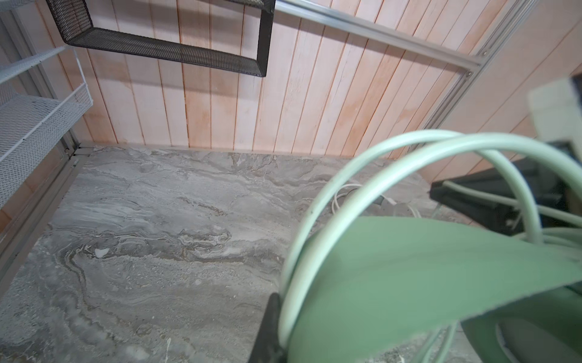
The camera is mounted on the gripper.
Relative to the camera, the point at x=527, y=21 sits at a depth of 59.4 cm.
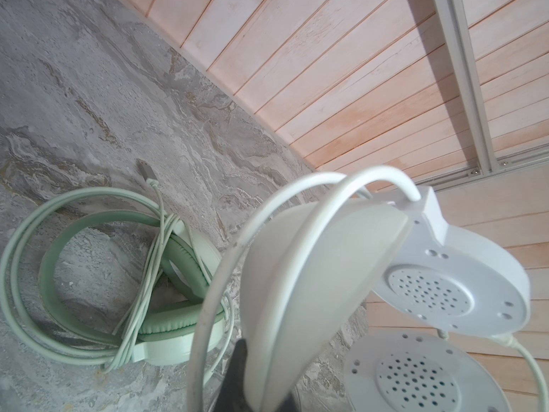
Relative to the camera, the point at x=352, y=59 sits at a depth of 51.6 cm.
